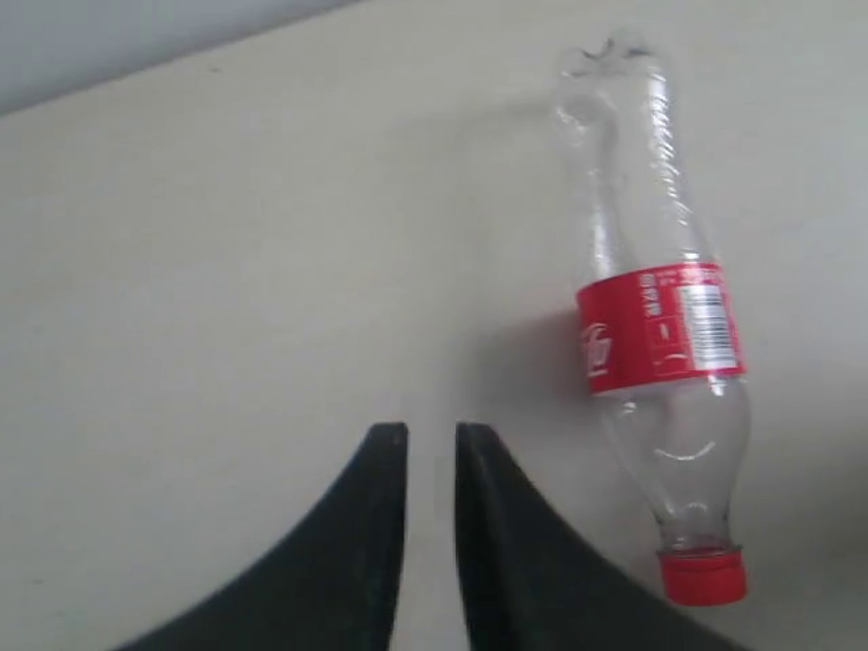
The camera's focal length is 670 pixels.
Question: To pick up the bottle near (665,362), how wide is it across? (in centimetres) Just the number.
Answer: 5.9

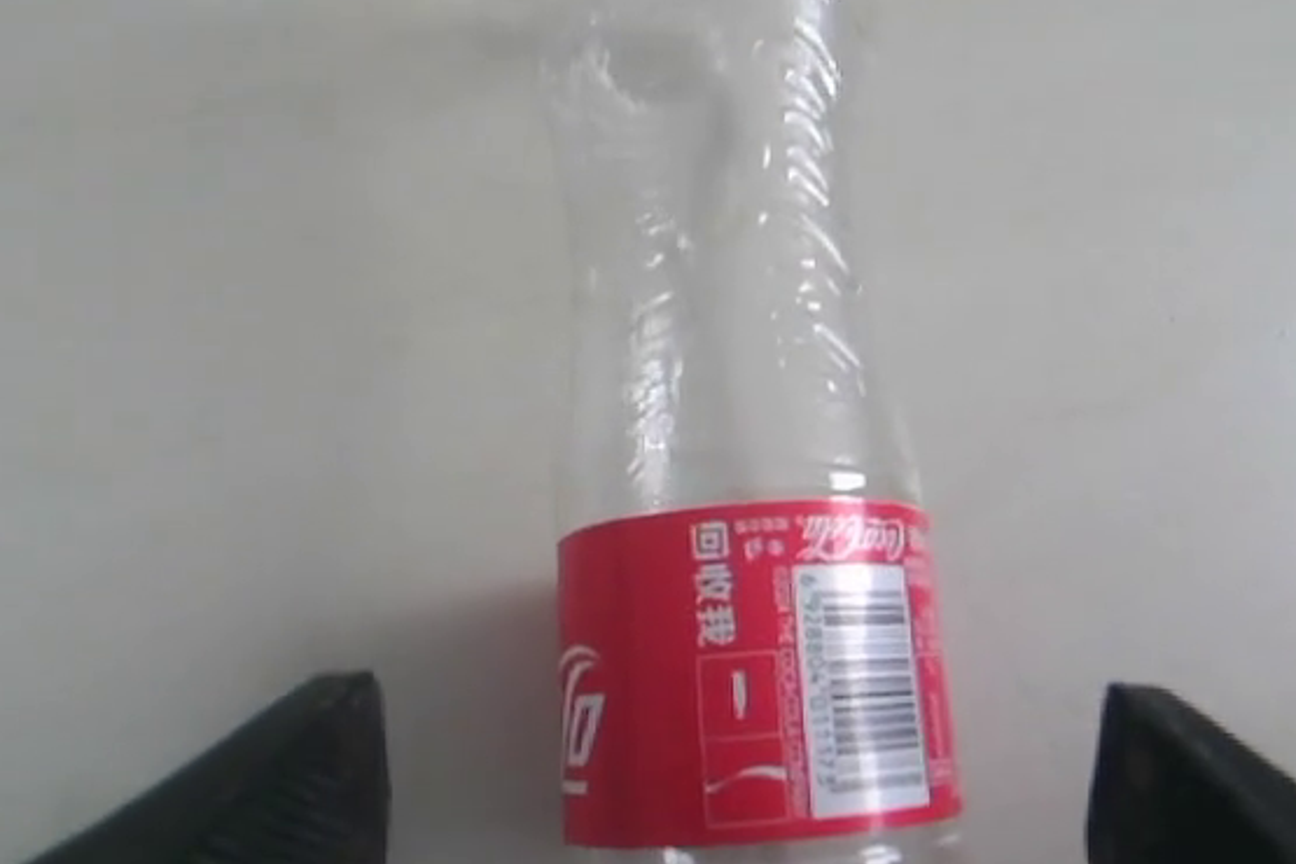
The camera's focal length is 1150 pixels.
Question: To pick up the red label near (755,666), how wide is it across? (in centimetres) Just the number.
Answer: 5.7

